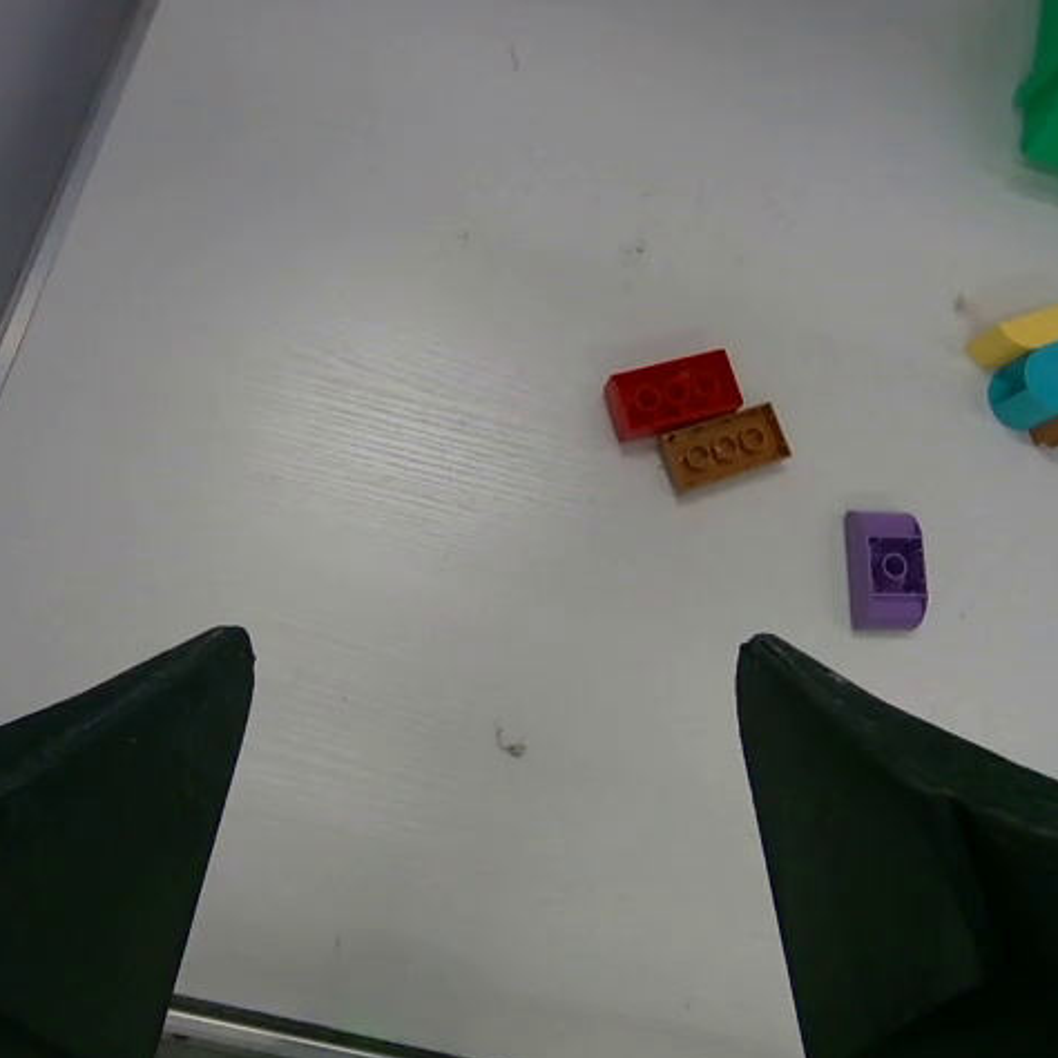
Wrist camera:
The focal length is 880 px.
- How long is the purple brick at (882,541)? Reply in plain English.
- At full length, the purple brick at (882,541) measures close to 2.3 inches.
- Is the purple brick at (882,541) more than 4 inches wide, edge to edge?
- No
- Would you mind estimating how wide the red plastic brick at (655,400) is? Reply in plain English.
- In reality, the red plastic brick at (655,400) is 1.3 inches wide.
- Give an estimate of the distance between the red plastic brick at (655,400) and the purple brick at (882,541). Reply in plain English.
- The distance of the red plastic brick at (655,400) from the purple brick at (882,541) is about 5.3 inches.
